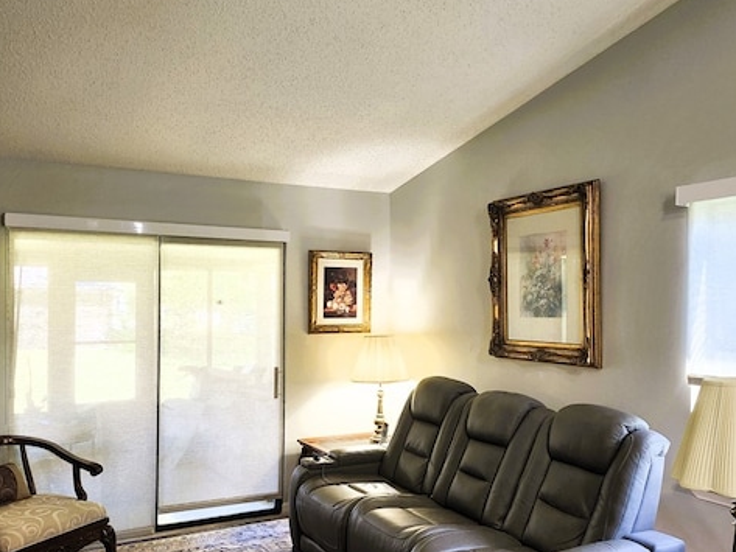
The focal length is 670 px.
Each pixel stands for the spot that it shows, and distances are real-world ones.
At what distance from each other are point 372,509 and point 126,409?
5.81ft

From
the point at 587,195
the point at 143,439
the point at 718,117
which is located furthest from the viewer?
the point at 143,439

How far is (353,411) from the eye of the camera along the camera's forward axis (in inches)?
195

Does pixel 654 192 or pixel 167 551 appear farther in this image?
pixel 167 551

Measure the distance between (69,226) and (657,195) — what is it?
323 cm

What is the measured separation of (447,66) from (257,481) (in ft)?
9.75

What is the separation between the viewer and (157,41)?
2916 mm

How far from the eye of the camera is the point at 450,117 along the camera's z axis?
3.95 meters

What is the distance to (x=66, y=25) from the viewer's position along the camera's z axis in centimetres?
274

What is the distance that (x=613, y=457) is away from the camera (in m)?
2.74

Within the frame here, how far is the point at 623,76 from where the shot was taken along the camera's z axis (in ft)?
10.8

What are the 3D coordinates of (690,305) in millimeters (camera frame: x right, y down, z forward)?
(1409, 132, 2965)

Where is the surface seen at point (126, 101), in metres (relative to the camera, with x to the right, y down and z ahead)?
(-1.23, -0.89, 3.40)

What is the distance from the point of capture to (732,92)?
2.83 m

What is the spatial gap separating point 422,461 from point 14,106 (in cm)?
288

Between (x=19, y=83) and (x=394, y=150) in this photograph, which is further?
(x=394, y=150)

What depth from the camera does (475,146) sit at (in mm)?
4265

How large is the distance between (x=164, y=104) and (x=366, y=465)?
2376 mm

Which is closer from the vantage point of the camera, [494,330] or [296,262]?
[494,330]

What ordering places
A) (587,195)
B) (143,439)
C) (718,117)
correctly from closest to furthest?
(718,117)
(587,195)
(143,439)

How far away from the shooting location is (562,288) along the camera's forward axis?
3.57 meters

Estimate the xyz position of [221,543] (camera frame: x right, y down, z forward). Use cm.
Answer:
(-91, 166, 405)

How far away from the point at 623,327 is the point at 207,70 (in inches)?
92.3
